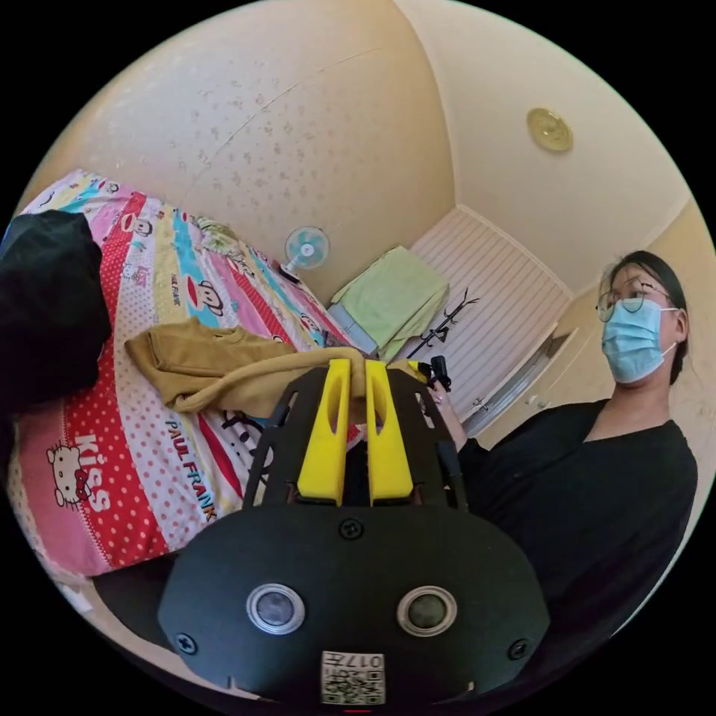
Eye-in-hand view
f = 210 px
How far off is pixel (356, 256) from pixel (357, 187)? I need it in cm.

75.3

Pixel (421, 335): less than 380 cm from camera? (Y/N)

Y

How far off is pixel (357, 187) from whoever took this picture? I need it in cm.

131.0

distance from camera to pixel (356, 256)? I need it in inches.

79.1

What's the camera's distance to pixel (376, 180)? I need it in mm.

1330

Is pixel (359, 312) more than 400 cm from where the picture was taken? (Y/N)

N

